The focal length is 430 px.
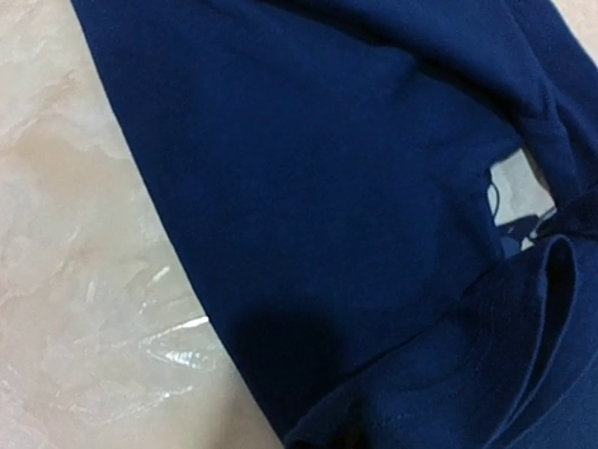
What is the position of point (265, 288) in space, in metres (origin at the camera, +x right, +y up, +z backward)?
(-0.011, -0.021, -0.144)

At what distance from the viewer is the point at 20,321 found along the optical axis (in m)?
0.13

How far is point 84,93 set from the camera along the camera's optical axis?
0.520 feet

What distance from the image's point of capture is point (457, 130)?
0.17m

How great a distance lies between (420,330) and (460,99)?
100mm

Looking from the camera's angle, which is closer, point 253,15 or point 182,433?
point 182,433

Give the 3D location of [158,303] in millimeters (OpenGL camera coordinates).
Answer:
(-49, -27, -142)

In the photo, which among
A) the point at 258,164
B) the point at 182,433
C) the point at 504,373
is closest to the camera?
the point at 504,373

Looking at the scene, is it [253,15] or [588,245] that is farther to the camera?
[253,15]

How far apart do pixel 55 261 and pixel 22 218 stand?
0.02 metres

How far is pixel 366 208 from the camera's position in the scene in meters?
0.15

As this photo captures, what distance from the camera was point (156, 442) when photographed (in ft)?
0.42

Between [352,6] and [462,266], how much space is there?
114 mm

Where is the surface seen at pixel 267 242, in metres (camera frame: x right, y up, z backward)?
(-0.011, -0.006, -0.148)

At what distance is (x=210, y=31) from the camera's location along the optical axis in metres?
0.17

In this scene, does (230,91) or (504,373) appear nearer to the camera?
(504,373)

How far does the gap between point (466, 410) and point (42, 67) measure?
20.6 centimetres

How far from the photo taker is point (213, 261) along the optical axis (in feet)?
0.47

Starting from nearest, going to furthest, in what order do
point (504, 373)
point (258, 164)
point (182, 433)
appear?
point (504, 373) < point (182, 433) < point (258, 164)

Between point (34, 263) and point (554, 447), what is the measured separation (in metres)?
0.21

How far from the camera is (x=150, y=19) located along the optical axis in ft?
0.54

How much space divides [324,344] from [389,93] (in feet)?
0.33

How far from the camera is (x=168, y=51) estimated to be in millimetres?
161
